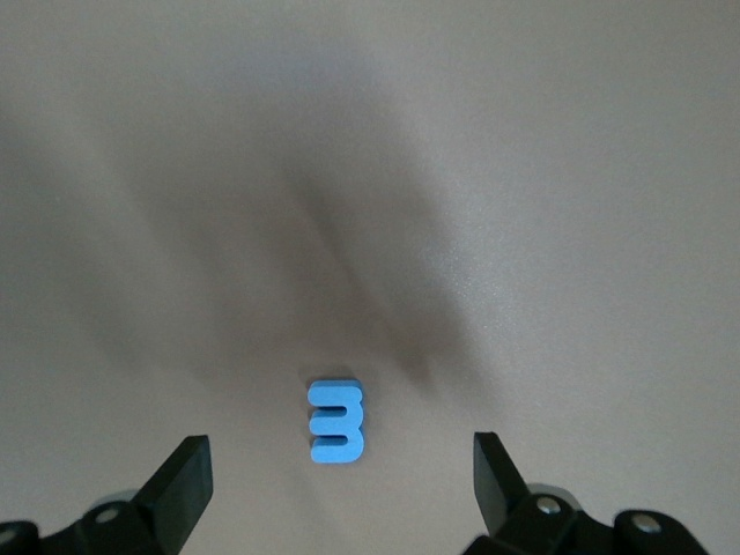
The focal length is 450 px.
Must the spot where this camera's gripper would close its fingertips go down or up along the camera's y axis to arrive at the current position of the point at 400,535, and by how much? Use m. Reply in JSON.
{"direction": "down", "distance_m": 0.062}

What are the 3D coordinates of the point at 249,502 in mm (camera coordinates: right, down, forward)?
(-58, 105, 209)

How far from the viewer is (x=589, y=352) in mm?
197

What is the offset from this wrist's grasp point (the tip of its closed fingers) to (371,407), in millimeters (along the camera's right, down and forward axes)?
(10, -2, 38)

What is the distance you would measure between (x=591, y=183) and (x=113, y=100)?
0.655 feet

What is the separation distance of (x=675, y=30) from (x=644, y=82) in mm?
22

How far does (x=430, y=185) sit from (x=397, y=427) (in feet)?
0.355

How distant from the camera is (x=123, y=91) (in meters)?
0.181

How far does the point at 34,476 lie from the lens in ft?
0.683

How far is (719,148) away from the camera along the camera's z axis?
0.599 ft

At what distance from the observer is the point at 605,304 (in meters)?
0.193

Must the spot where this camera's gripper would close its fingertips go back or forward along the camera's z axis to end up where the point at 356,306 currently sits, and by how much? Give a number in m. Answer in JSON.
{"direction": "forward", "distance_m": 0.031}

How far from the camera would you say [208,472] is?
0.485 feet

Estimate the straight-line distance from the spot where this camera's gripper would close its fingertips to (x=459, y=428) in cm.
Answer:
6.4

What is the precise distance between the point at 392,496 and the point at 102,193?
18.6 centimetres

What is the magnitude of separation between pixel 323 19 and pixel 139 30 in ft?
0.242

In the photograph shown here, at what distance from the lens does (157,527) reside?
0.369 feet

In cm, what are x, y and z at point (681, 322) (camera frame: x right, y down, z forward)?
(13.5, 1.9, 19.4)

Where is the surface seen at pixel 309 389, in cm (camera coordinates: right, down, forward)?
(-2.8, 4.9, 20.1)

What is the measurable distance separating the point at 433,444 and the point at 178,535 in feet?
0.377

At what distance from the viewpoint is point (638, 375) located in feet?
0.650

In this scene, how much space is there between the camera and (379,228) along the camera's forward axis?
0.189m
